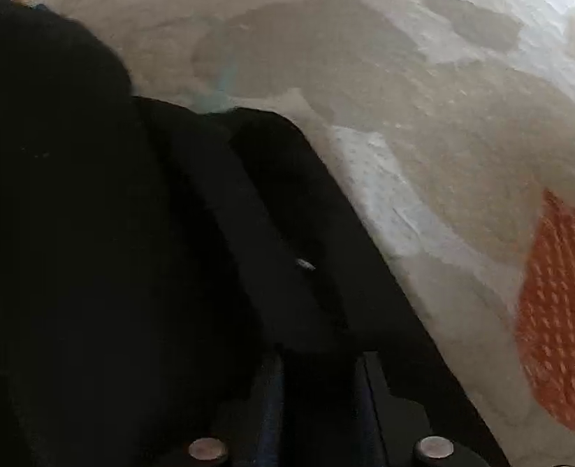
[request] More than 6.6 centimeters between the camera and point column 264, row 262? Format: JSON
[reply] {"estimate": true}
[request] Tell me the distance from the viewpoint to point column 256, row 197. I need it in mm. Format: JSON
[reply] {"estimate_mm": 144}
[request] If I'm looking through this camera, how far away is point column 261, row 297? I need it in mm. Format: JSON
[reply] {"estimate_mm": 128}
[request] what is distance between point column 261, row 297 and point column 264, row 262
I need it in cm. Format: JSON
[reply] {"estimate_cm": 1.1}
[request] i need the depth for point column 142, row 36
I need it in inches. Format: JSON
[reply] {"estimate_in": 8.9}
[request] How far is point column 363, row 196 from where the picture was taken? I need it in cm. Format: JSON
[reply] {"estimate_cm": 15.9}
